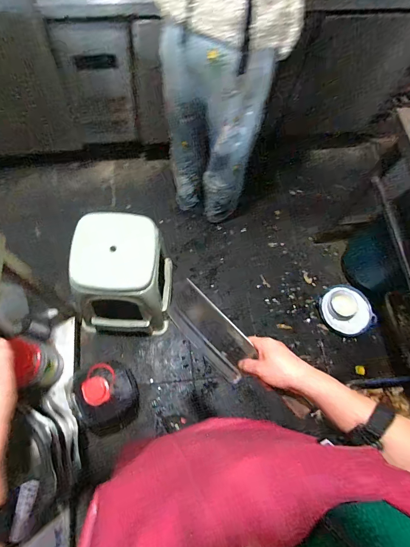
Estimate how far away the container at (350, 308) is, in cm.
154.2
